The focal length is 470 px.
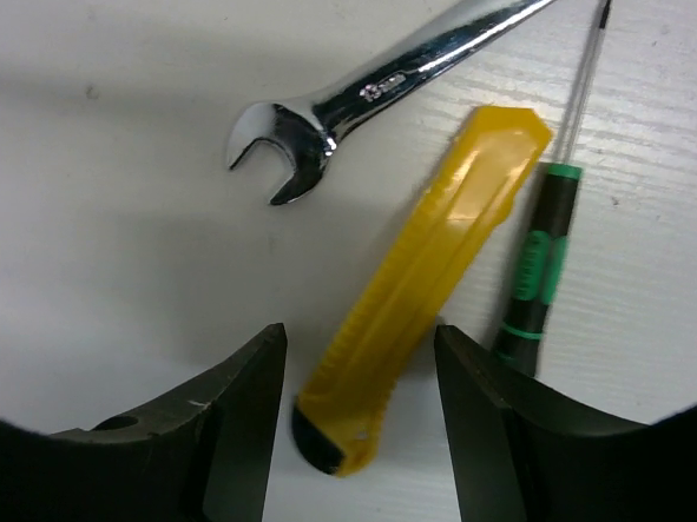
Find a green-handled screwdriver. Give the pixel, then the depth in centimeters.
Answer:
(534,271), 13.1 centimeters

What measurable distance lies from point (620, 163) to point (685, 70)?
0.096 feet

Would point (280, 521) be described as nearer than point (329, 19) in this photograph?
No

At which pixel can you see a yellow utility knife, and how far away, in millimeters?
(421, 271), 133 millimeters

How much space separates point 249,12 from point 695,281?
156 millimetres

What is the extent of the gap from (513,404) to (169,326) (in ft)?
0.380

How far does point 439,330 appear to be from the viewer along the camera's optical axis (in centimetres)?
13.9

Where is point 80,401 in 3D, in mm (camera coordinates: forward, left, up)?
(165, 94, -49)

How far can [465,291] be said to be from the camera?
146 millimetres

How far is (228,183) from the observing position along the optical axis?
14.2 centimetres

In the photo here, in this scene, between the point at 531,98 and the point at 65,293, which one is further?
the point at 65,293

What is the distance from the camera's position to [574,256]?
140 millimetres

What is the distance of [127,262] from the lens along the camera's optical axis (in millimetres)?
150

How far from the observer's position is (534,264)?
0.429 ft

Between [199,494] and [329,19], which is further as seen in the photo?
[329,19]

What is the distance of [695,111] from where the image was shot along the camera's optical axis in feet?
0.418

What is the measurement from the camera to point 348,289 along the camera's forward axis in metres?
0.148

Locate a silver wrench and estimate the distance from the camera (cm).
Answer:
(383,85), 12.8 cm

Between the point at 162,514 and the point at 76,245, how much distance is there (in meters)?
0.115

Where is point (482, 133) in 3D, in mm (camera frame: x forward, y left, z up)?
(125, -37, 35)
